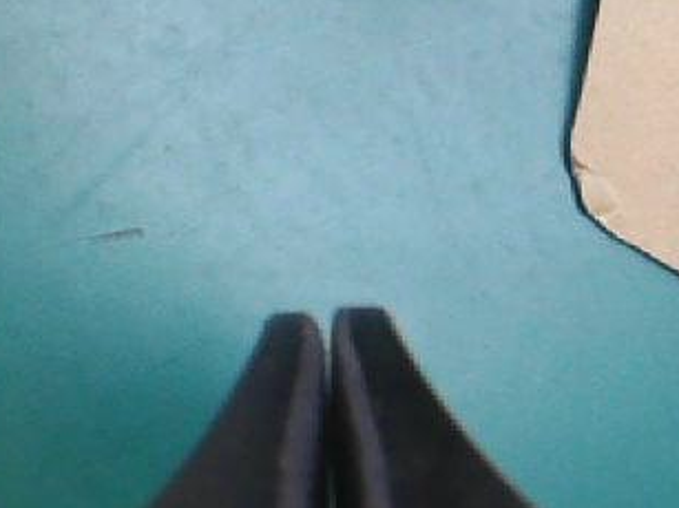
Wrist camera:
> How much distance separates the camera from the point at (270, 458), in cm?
8.9 centimetres.
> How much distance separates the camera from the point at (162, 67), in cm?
19.9 centimetres.
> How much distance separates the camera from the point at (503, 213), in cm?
20.8 centimetres.
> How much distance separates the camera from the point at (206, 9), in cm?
20.1 centimetres.
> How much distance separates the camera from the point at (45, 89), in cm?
19.5 centimetres.
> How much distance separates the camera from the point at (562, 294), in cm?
20.9 centimetres.
